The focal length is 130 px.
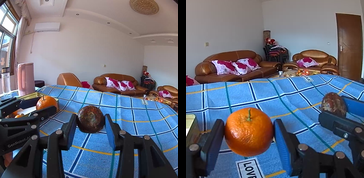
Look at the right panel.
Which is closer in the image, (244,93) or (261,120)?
(261,120)

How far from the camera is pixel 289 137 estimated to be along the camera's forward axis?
9.2cm

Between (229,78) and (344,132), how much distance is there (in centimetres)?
219.1

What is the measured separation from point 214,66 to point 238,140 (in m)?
2.54

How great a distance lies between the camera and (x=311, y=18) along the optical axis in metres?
3.69

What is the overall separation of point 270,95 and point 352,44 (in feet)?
13.81

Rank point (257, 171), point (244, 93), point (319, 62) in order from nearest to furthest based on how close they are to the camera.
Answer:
point (257, 171)
point (244, 93)
point (319, 62)

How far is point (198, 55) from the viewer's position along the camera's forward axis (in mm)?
2350

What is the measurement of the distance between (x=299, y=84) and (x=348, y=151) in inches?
11.98

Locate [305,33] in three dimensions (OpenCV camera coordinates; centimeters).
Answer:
(106.0, -175.4, 390.5)

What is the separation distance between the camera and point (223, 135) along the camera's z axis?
10.4 centimetres

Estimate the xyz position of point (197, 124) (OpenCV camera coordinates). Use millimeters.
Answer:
(-159, 76, 231)

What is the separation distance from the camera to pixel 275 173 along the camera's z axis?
173 millimetres

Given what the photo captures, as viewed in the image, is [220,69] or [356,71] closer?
[220,69]

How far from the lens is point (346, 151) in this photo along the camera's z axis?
0.21m

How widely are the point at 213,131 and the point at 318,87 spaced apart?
44.4cm

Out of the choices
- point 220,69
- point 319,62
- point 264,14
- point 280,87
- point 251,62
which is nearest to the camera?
point 280,87

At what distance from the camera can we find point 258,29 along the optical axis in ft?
13.38

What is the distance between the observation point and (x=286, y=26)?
4070mm

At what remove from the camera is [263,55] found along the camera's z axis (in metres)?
4.34

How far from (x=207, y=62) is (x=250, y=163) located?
261.3cm

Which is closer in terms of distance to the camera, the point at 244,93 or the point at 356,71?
the point at 244,93

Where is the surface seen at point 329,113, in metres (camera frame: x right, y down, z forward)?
(0.055, 0.024, 0.120)
